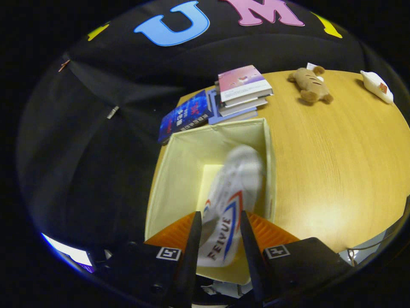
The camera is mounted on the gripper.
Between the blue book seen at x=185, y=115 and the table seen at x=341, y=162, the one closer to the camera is the table.
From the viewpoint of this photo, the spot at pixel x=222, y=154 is 34 centimetres away.
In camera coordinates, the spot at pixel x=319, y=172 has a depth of 25 centimetres.
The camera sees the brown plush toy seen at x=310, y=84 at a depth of 31 centimetres.
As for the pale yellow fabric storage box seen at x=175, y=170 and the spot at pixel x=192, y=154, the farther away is the spot at pixel x=192, y=154.
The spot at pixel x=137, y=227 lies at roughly 68 centimetres from the camera.
